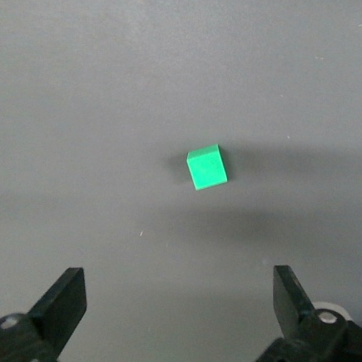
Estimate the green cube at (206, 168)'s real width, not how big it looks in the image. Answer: Roughly 0.037 meters.
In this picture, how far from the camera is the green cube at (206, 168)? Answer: Roughly 0.341 meters.
